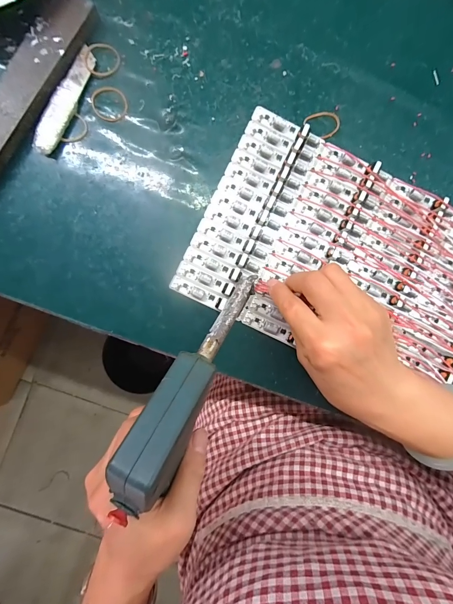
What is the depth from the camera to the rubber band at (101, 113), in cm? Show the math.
Opposite edges: (91, 104), (128, 104)
Actual size across the line of sight ≈ 3.5 cm
Size in the image = 128 - 91 = 37 px
Focal length ≈ 300 px
Depth = focal length × actual size / size in the image = 300 × 3.5 / 37 = 28.4 cm
